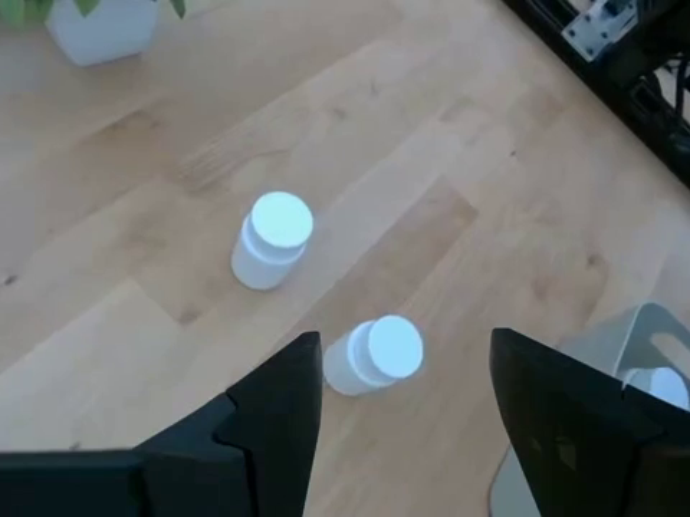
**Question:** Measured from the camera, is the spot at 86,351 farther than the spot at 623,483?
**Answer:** Yes

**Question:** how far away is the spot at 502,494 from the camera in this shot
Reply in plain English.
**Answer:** 31.3 centimetres or so.

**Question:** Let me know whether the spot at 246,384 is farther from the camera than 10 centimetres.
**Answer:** No

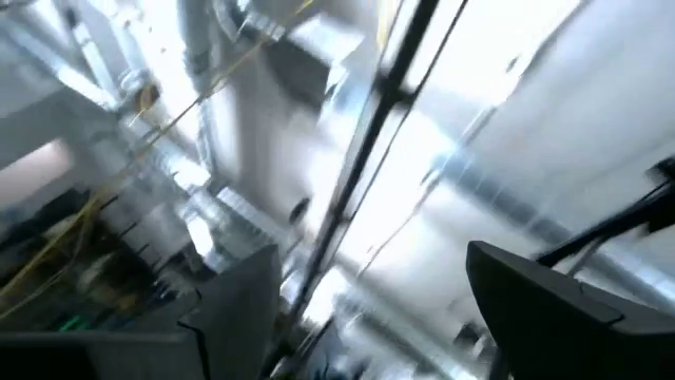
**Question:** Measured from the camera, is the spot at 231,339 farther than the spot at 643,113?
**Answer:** No

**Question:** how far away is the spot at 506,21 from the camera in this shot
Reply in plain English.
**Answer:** 129.3 centimetres or so.

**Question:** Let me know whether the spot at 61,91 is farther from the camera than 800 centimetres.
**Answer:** No

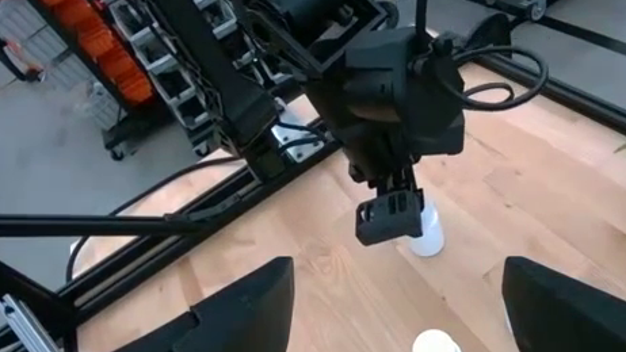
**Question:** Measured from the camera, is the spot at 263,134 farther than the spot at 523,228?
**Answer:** Yes

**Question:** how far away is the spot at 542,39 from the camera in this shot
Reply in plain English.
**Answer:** 202.5 centimetres or so.

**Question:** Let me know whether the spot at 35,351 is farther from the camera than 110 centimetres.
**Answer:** No

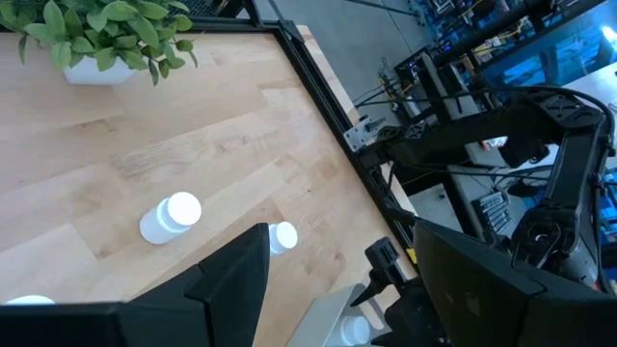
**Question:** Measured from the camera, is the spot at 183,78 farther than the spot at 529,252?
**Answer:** Yes

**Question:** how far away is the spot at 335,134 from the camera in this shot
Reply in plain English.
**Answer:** 72.5 centimetres or so.

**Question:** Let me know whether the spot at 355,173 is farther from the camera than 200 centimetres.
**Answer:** No

